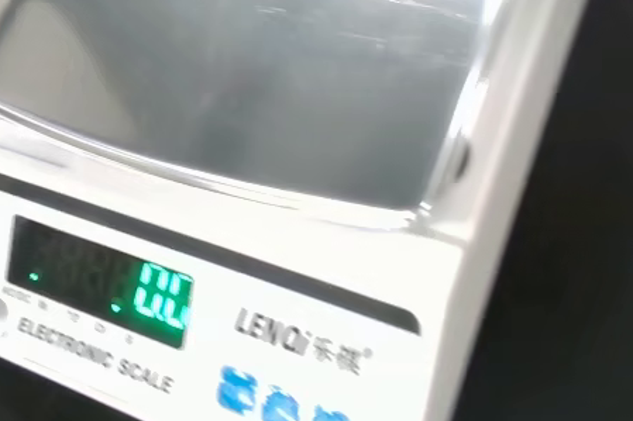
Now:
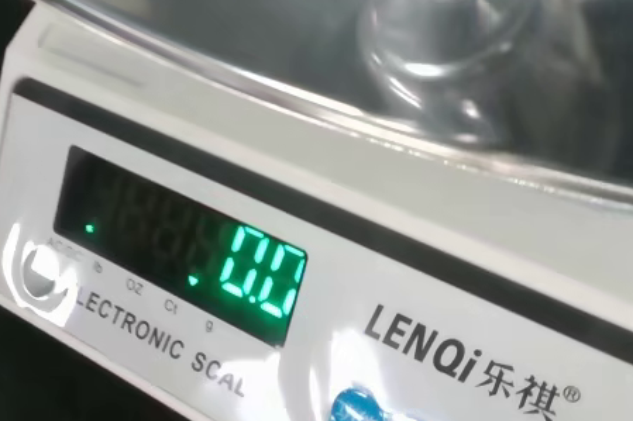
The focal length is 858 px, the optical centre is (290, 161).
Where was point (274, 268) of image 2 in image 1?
[172, 291]
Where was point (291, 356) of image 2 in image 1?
[188, 354]
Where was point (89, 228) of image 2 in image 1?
[34, 277]
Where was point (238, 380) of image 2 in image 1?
[154, 377]
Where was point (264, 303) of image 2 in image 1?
[167, 318]
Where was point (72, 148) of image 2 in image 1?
[16, 217]
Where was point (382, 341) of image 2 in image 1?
[248, 334]
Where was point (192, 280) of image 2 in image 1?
[115, 308]
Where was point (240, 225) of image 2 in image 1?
[145, 263]
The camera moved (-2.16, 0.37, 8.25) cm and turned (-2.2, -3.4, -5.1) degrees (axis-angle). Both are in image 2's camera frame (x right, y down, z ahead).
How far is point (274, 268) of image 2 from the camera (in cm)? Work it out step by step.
Same point in image 1: (172, 291)
Lens distortion: small
Without the rotation = (172, 291) rotated by (2.2, 3.4, 5.1) degrees = (214, 248)
Parallax in x = 214 - 274 = -60 px
Pixels from centre = 214 - 290 = -76 px
Depth = (focal length * move right - pixels from centre * move ahead) / parallax = (858 * (-2.16) - (-76) * 8.25) / (-60) = (-1853.28 - (-627)) / (-60) = -1226.28 / (-60) = 20.4 cm
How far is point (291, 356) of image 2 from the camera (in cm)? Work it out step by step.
Same point in image 1: (188, 354)
Lens distortion: small
Without the rotation = (188, 354) rotated by (2.2, 3.4, 5.1) degrees = (225, 311)
Parallax in x = 225 - 291 = -66 px
Pixels from centre = 225 - 290 = -65 px
Depth = (focal length * move right - pixels from centre * move ahead) / parallax = (858 * (-2.16) - (-65) * 8.25) / (-66) = (-1853.28 - (-536.25)) / (-66) = -1317.03 / (-66) = 20.0 cm
